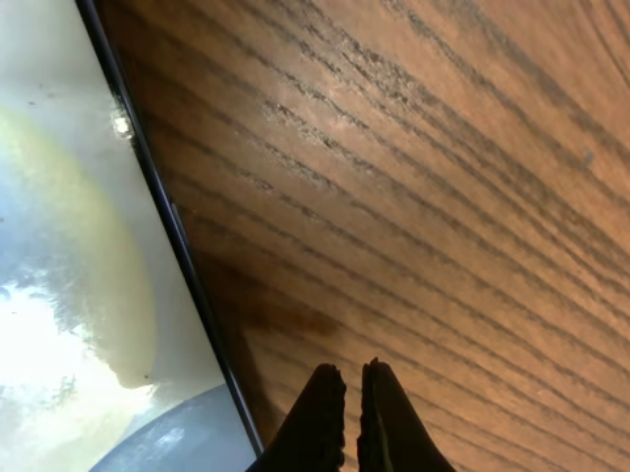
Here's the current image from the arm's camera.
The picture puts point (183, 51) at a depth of 3.2 inches.
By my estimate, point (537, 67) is 3.9 inches from the camera.
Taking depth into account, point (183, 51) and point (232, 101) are 0.5 inches apart.
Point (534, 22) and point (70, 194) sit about 4.3 inches from each other.
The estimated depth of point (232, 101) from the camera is 3.4 inches.
